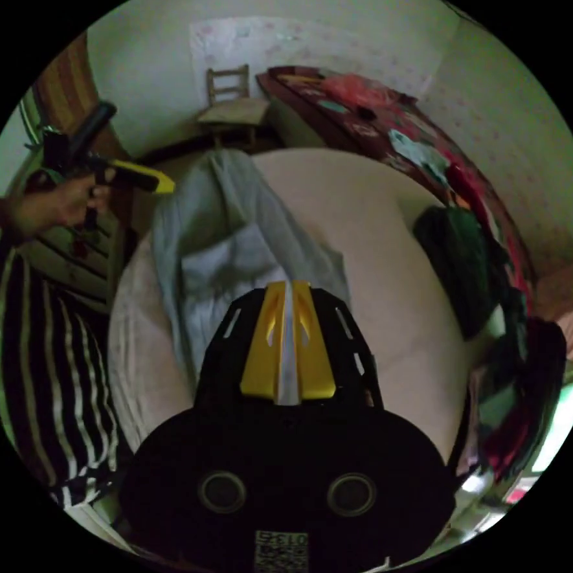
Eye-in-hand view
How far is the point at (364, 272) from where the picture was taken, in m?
The camera is 0.399 metres from the point at (364, 272).
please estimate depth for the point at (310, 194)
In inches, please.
About 17.3 inches from the camera.
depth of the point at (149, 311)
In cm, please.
About 32.2 centimetres from the camera.
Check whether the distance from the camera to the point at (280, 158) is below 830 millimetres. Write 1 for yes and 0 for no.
1
